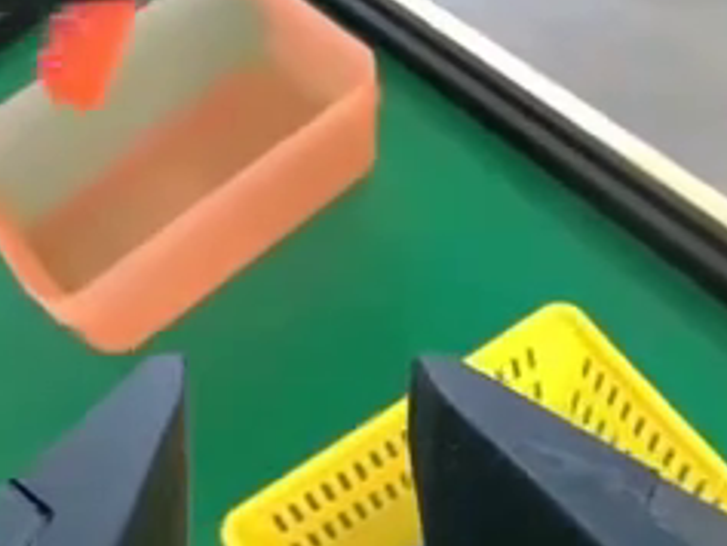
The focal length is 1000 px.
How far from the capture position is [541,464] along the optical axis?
8.1 cm

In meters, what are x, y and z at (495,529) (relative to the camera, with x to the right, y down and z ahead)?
(0.010, 0.021, 0.084)

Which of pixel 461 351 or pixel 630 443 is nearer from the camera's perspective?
pixel 630 443

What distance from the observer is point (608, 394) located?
37.8 cm

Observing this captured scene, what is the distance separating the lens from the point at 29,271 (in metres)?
0.44

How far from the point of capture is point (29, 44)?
0.60 m

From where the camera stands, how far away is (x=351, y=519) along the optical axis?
15.31 inches

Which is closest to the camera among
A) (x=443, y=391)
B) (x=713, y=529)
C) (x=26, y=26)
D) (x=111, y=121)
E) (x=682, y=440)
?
(x=713, y=529)

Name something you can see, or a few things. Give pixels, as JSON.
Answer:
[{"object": "yellow basket", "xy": [599, 430]}]

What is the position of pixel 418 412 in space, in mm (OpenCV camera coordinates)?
(5, 14, 104)

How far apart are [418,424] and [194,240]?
0.34m

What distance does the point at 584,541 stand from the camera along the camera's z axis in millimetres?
70

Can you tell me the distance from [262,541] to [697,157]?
1.34 m

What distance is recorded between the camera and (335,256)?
48.2 centimetres

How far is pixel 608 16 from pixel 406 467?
4.982 feet

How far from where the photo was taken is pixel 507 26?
1.78m

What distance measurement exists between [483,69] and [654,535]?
1.541 feet

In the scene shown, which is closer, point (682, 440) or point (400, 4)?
point (682, 440)
